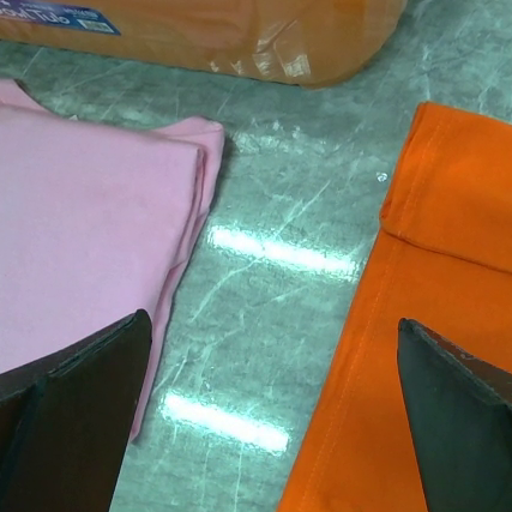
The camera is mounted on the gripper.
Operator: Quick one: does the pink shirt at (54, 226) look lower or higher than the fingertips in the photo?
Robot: Higher
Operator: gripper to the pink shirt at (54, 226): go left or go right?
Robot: Left
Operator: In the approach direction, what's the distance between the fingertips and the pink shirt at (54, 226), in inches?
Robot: 5.4 in
